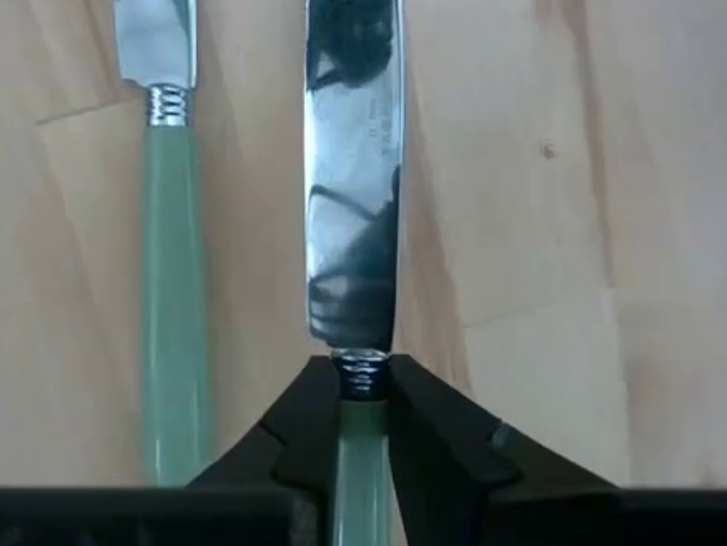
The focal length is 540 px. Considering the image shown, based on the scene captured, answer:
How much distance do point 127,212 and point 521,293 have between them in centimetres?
10.3

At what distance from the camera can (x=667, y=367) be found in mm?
162

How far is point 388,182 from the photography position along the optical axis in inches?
3.55

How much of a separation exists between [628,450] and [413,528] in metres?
0.108

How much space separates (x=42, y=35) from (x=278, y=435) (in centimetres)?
10.5

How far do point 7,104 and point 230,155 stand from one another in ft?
0.168

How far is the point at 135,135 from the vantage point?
0.120m

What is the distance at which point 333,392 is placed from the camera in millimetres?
85

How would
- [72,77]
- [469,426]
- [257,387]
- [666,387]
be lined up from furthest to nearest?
[666,387]
[257,387]
[72,77]
[469,426]

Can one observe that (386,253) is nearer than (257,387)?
Yes

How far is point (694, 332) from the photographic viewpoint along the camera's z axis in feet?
0.527

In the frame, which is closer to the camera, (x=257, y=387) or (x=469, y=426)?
(x=469, y=426)

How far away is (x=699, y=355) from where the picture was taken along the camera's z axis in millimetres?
163

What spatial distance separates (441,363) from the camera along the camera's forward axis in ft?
0.484

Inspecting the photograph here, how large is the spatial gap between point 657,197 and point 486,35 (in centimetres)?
6.3

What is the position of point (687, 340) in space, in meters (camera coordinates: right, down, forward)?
(0.091, 0.019, 0.161)

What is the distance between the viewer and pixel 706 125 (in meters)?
0.148

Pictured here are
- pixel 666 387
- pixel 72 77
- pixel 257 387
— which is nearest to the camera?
pixel 72 77

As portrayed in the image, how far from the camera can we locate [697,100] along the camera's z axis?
14.6cm

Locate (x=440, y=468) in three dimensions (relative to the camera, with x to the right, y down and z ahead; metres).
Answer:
(0.010, 0.026, 0.071)

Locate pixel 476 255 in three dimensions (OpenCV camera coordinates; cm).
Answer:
(2.9, -0.4, 14.3)

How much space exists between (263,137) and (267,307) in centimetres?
4.2

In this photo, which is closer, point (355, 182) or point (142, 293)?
point (355, 182)
